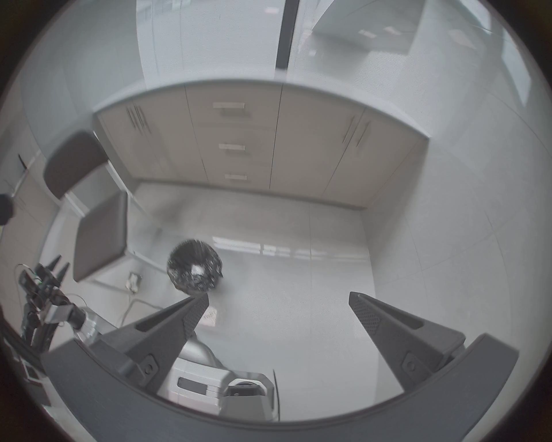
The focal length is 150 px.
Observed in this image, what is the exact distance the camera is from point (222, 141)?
730 millimetres

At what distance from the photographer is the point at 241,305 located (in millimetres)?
752

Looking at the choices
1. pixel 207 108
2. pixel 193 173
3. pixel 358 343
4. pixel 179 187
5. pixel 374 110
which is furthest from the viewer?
pixel 179 187

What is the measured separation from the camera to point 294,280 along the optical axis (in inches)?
33.87

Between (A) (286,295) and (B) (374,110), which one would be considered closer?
(B) (374,110)

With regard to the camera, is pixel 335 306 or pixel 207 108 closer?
pixel 207 108

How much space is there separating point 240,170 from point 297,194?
42.5 cm

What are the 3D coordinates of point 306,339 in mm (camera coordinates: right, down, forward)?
(170, 654, 686)

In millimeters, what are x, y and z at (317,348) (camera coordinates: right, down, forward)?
(232, 711, 659)

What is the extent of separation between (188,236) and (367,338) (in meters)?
1.346

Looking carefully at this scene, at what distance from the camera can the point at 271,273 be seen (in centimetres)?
86.7

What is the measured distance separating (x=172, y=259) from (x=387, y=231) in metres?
1.246

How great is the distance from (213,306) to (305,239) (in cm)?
71.0

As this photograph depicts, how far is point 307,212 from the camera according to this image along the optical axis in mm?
1135

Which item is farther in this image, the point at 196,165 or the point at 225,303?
the point at 196,165

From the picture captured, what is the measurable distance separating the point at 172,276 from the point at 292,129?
0.871 m

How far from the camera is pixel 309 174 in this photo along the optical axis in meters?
0.882

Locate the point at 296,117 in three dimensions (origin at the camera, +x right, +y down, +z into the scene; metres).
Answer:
(0.097, -0.469, 0.594)

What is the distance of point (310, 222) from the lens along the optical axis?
42.84 inches

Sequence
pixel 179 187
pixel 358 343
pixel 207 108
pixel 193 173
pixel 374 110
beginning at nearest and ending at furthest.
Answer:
1. pixel 374 110
2. pixel 207 108
3. pixel 358 343
4. pixel 193 173
5. pixel 179 187

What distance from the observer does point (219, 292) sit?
773 mm

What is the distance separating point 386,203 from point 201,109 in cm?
122.2

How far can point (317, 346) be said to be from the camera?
0.665 m
